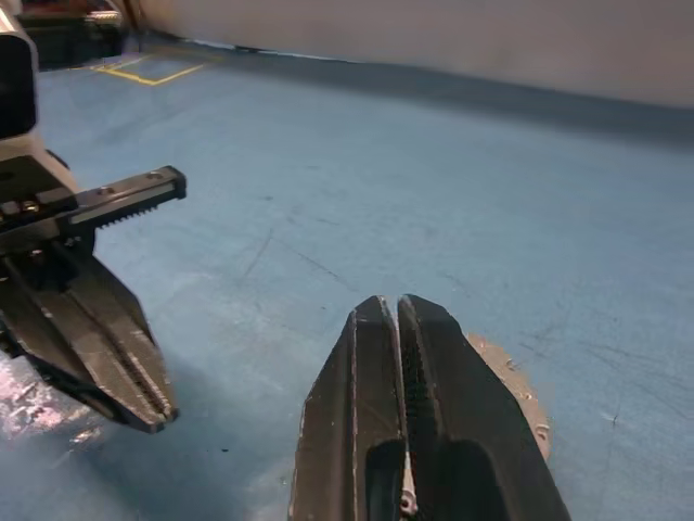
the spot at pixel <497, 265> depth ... 11.9 in
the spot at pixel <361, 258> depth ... 12.5 in
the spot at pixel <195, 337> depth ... 10.6 in
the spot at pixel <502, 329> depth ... 10.2 in
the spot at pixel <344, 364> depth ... 2.9 in
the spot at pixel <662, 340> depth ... 9.8 in
